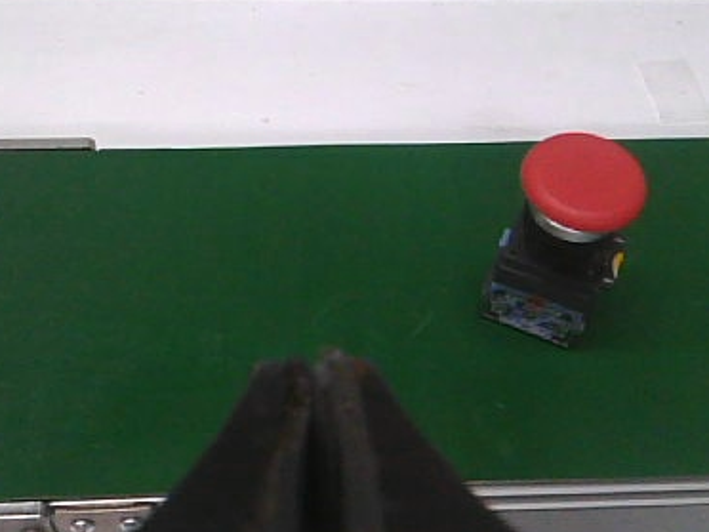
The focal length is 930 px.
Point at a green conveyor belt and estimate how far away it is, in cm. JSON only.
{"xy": [73, 307], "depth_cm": 33.8}
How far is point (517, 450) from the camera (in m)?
0.308
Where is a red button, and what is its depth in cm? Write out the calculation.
Position in the image: (582, 178)
Edge pixels: (523, 183), (645, 183)
Size in the image = 645 - 523 = 122 px
True size ≈ 3.8 cm
Depth = focal length × true size / size in the image = 930 × 3.8 / 122 = 29.0 cm
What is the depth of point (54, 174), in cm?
37.6
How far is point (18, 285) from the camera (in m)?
0.344
